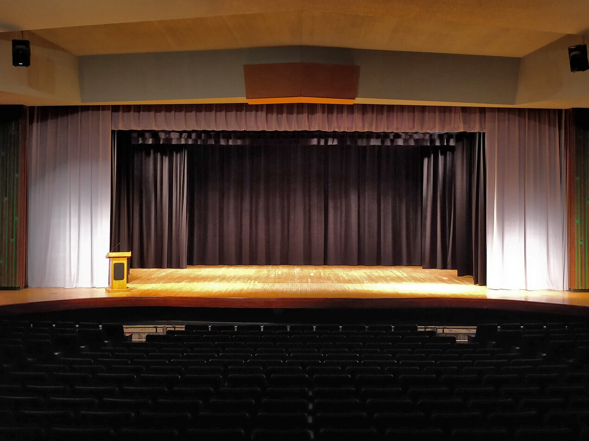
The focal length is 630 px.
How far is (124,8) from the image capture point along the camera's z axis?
26.9 feet

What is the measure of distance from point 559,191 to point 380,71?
457 centimetres

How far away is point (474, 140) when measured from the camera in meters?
14.3

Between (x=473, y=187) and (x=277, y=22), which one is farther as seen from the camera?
(x=473, y=187)

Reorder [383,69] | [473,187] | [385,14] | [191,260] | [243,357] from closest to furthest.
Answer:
[243,357]
[385,14]
[383,69]
[473,187]
[191,260]

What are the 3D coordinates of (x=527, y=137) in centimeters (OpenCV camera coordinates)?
(481, -173, 1283)

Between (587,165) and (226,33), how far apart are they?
7607mm

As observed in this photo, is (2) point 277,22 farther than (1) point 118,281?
No

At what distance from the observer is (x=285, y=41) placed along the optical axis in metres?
11.0

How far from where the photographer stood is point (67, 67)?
38.9 ft

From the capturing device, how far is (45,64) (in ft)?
37.2

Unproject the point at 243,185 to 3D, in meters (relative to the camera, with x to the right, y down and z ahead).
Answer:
(-1.46, -1.01, 17.92)

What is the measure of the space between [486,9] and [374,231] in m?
10.4

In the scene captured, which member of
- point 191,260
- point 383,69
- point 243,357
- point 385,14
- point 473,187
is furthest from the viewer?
point 191,260

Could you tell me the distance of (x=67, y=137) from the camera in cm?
1296

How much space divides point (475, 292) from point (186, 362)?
807 cm

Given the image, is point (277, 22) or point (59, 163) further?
point (59, 163)

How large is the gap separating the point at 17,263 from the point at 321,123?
6690 millimetres

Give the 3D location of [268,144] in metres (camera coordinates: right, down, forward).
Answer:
(-0.72, -2.09, 17.25)

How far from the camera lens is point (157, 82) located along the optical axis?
39.1 feet

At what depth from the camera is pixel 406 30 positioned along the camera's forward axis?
10155 mm

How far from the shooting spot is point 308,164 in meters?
18.0

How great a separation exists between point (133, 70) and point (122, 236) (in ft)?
18.6
